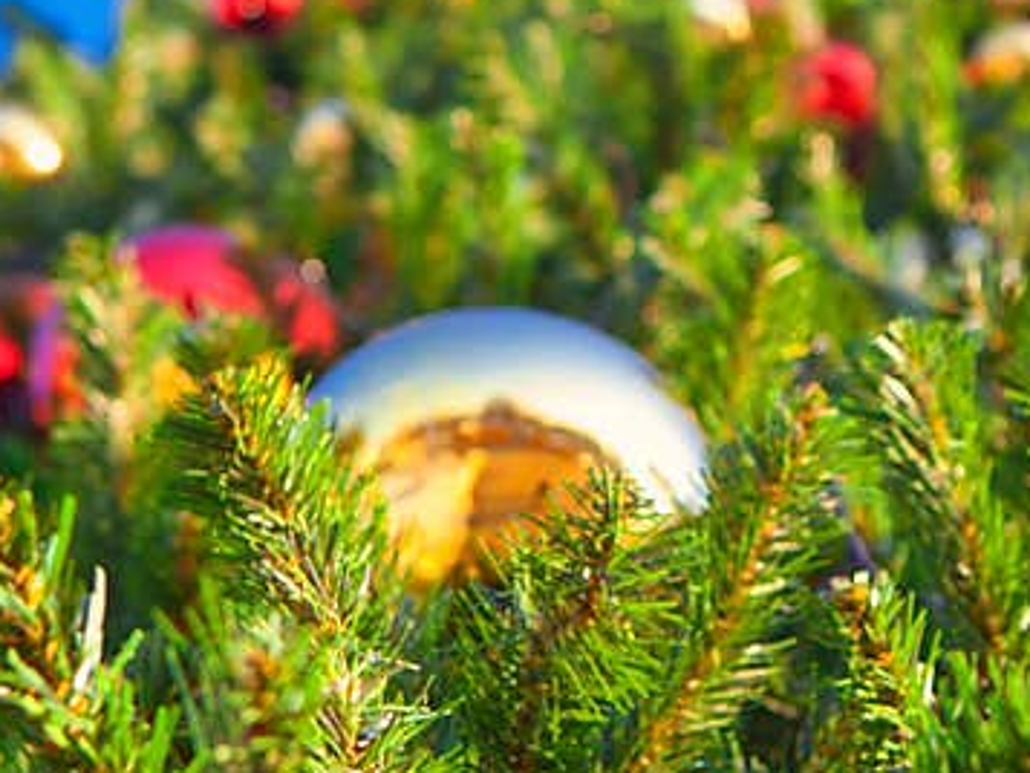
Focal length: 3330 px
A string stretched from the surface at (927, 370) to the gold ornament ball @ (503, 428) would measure 22 centimeters.
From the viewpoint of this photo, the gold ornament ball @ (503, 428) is 130 centimeters away.
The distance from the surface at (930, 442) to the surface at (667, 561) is 12 centimeters.
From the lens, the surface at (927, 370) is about 115 centimeters away.
